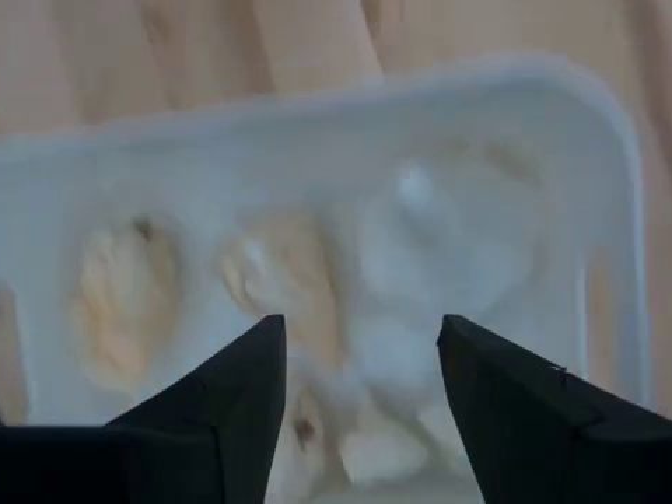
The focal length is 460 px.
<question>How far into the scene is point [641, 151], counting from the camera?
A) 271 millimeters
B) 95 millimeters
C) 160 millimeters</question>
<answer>C</answer>
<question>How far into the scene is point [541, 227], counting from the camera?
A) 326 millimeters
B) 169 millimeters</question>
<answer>B</answer>
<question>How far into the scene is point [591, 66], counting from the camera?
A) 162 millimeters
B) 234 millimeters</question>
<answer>A</answer>
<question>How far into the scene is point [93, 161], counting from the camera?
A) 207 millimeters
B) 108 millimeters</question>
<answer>A</answer>
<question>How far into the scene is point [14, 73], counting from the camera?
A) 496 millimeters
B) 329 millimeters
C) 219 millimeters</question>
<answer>C</answer>
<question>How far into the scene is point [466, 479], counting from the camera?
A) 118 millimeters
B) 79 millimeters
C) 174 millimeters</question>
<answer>C</answer>
